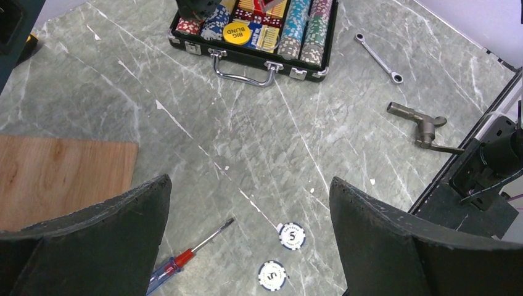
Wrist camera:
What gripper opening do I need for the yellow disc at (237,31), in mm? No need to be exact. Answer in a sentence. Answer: Side to side, the width of the yellow disc at (237,31) is about 49 mm.
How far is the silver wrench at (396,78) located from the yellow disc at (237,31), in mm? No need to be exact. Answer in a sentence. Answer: Going straight from the silver wrench at (396,78) to the yellow disc at (237,31) covers 327 mm.
